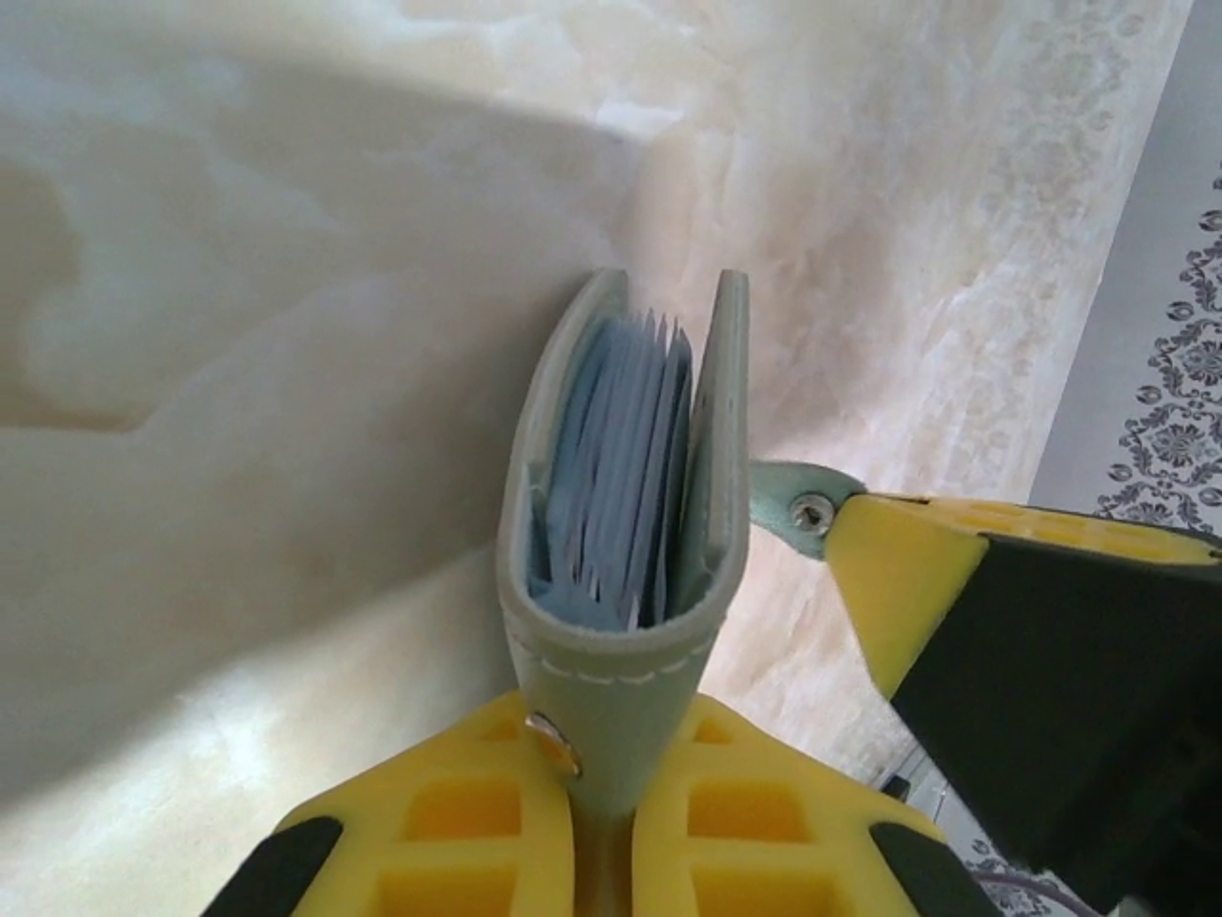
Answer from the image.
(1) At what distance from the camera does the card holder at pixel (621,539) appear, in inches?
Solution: Roughly 3.3 in from the viewpoint.
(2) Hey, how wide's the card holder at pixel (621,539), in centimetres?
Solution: About 2.2 cm.
